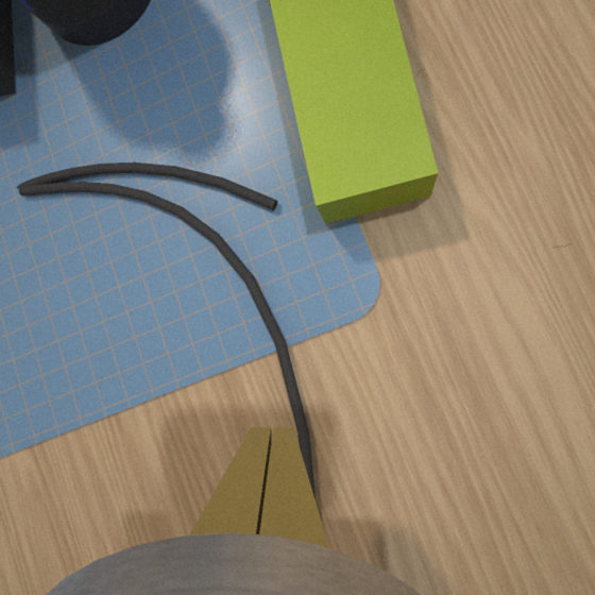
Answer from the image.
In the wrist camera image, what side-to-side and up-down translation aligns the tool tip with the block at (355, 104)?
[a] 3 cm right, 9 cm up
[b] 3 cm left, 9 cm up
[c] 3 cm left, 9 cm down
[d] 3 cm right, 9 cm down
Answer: a
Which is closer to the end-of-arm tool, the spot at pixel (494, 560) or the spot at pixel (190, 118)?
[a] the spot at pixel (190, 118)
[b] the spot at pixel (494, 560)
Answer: b
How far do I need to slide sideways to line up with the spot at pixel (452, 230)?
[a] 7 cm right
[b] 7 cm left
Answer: a
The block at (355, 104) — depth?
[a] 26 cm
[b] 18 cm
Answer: b
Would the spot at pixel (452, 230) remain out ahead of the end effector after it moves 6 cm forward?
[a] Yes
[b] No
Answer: a
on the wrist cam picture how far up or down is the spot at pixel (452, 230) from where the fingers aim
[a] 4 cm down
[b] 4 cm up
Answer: b
